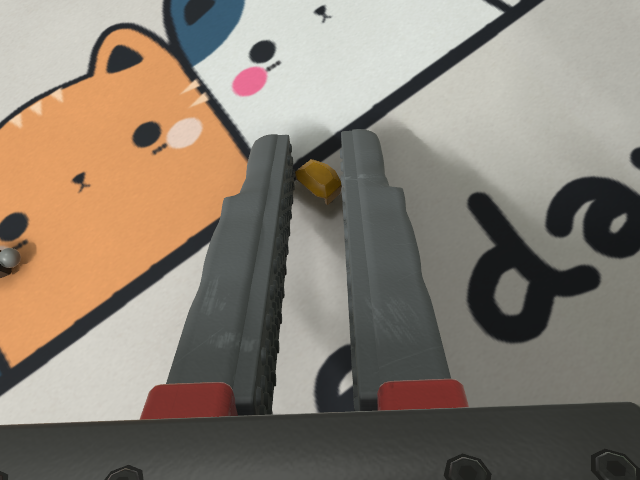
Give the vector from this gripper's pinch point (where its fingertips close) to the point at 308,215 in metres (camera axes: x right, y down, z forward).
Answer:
(-0.003, 0.018, 0.007)

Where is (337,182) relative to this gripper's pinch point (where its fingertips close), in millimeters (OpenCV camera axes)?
(6, 8, -1)

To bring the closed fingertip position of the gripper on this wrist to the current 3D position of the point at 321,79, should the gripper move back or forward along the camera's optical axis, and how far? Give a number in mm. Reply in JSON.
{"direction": "forward", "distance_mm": 22}

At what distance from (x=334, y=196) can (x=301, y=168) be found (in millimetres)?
14

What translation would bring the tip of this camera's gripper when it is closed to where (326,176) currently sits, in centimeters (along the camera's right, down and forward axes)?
(0.3, 0.6, -0.1)

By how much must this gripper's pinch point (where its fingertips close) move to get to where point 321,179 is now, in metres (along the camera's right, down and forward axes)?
(0.001, 0.007, -0.002)

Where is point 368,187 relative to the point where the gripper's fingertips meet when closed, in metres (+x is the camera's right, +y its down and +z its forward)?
(0.013, 0.013, -0.038)

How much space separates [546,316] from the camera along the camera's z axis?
0.160 m

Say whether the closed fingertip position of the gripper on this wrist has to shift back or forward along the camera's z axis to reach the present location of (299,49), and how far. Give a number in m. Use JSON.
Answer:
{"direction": "forward", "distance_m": 0.026}

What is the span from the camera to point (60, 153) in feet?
0.607

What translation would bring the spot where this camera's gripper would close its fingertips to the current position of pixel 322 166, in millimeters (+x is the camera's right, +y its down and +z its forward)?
(2, 3, 0)

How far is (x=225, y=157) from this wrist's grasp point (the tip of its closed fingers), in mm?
35

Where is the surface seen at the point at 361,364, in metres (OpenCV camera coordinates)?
(0.007, 0.020, 0.084)

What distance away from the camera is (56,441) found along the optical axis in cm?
6.3

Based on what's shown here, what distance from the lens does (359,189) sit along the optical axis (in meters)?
0.128

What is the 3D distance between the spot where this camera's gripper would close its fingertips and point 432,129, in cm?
4.3

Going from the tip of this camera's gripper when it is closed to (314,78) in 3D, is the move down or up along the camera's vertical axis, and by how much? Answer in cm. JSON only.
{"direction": "up", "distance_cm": 3.1}

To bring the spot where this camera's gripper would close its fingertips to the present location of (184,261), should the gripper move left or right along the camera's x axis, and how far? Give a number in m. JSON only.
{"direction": "left", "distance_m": 0.043}
